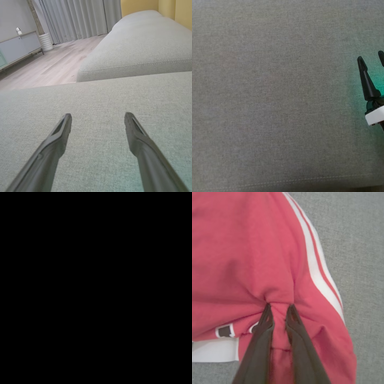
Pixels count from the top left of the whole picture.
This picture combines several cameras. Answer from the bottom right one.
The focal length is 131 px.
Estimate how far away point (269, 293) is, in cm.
9.2
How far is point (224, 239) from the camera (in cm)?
9.9
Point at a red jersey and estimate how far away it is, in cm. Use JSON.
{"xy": [216, 258], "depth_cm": 9.7}
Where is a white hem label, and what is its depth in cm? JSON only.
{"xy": [213, 352], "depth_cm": 9.8}
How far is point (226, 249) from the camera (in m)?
0.098
